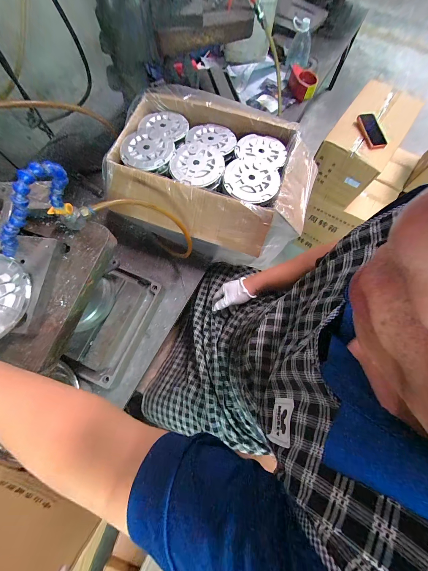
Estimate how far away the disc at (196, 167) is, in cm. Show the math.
Endpoints: (168, 164), (224, 164)
Real span ≈ 14.4 cm
Span in the image = 224 − 168 = 56 px
Focal length ≈ 230 px
Distance = focal length × real span / span in the image = 230 × 14.4 / 56 = 59.1 cm
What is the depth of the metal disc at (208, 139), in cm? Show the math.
Endpoints: (189, 129), (235, 145)
Real span ≈ 13.4 cm
Span in the image = √((235 − 189)² + (145 − 129)²) = 49 px
Distance = focal length × real span / span in the image = 230 × 13.4 / 49 = 62.9 cm
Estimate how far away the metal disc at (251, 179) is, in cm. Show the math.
Endpoints: (222, 181), (280, 181)
Real span ≈ 14.4 cm
Span in the image = 280 − 222 = 58 px
Distance = focal length × real span / span in the image = 230 × 14.4 / 58 = 57.1 cm
